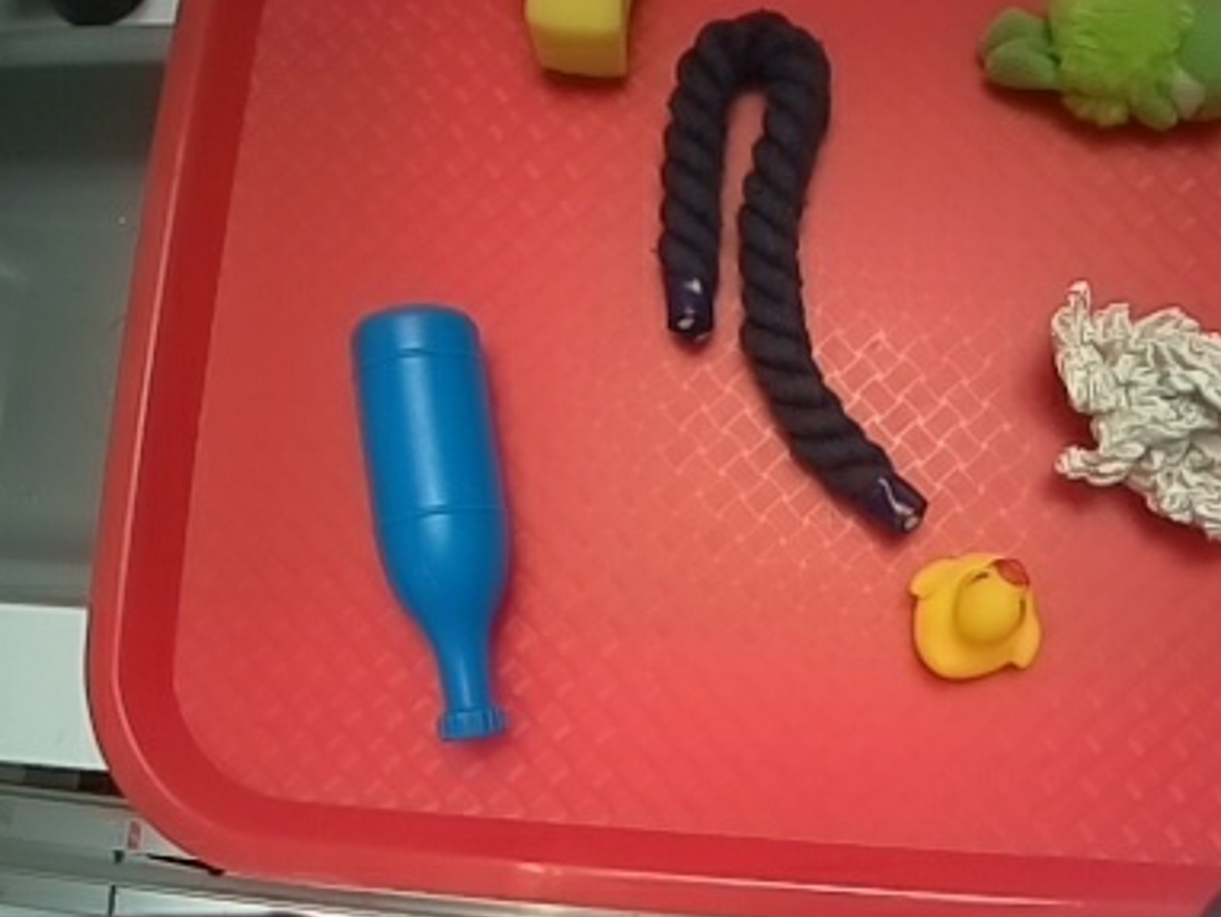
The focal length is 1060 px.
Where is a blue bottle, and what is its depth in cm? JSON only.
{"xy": [436, 509], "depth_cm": 26.9}
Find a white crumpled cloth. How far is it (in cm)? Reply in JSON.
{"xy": [1165, 413], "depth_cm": 26.0}
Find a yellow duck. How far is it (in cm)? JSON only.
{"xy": [979, 621], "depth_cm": 27.7}
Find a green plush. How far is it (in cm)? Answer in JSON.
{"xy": [1133, 43], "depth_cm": 27.8}
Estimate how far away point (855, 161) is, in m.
0.307
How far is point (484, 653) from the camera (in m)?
0.278
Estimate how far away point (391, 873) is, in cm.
28.2
